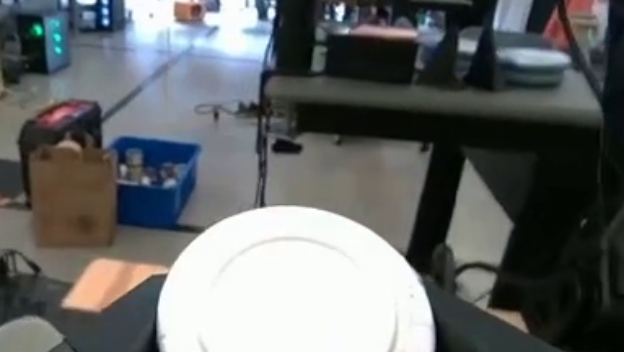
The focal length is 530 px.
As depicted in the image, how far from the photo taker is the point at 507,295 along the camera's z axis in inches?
19.97

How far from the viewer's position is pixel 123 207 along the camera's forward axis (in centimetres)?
226.0

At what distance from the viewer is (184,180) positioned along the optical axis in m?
2.478

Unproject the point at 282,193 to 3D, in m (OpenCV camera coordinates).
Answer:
(-0.162, 0.091, 2.775)

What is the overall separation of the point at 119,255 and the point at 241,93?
2.381 meters

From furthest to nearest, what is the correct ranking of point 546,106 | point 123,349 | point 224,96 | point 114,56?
point 114,56 > point 224,96 > point 546,106 > point 123,349

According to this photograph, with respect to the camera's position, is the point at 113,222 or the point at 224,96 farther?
the point at 224,96

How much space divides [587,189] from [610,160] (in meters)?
0.387

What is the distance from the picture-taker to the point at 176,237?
7.417ft

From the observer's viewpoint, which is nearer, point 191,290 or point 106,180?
point 191,290

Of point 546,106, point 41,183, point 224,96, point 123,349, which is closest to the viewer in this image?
point 123,349

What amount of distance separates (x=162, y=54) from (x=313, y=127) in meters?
4.553

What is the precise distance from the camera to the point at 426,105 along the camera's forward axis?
63.9 cm

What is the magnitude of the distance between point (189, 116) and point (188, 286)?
376.0 centimetres

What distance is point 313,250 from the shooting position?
0.091 metres

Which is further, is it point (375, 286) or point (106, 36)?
point (106, 36)

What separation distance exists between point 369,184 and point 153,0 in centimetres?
320.9

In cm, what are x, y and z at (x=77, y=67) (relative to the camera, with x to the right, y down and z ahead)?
(-209.2, -97.4, 453.3)

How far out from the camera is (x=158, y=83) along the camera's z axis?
4.277 meters

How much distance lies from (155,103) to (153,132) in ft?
2.025

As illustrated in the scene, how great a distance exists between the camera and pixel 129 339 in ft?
0.236

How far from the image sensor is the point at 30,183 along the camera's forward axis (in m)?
1.966

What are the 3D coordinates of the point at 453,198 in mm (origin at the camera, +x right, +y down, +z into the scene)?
(299, 49, 1189)
